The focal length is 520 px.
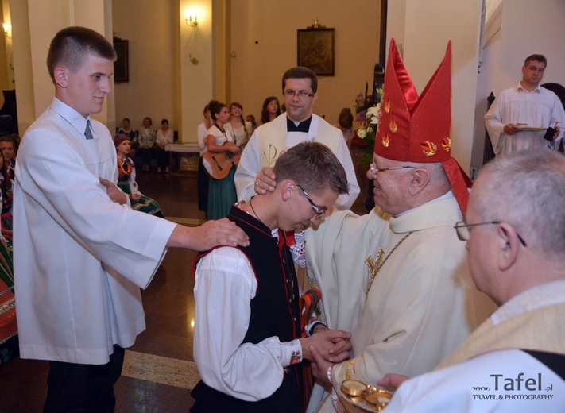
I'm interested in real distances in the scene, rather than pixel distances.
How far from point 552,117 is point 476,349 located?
691 cm

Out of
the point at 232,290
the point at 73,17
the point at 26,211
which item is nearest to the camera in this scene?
the point at 232,290

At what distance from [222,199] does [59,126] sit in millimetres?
4510

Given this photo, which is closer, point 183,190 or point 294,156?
point 294,156

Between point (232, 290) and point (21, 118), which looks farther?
point (21, 118)

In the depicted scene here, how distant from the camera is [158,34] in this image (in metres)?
13.5

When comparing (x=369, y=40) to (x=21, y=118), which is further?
(x=369, y=40)

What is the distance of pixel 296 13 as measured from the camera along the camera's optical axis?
1305cm

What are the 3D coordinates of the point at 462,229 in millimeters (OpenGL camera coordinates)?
(458, -58, -1334)

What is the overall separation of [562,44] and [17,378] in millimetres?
8432

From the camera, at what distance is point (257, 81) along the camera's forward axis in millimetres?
13438

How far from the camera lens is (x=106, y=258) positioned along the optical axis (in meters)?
1.98

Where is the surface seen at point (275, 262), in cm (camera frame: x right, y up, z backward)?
(-2, -19, -179)

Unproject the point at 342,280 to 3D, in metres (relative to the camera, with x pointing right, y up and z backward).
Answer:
(0.25, -0.31, -2.16)

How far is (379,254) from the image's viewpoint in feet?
6.81

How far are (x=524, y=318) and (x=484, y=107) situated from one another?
319 inches

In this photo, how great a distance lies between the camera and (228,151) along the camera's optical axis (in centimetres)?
693

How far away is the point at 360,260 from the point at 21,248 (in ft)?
4.54

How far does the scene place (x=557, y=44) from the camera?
806cm

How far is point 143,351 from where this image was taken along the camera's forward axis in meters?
3.49

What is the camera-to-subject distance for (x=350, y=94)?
12.9 meters

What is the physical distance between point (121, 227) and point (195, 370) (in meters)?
1.61

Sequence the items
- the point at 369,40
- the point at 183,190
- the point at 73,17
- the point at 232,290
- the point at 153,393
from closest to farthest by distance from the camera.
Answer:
the point at 232,290, the point at 153,393, the point at 73,17, the point at 183,190, the point at 369,40
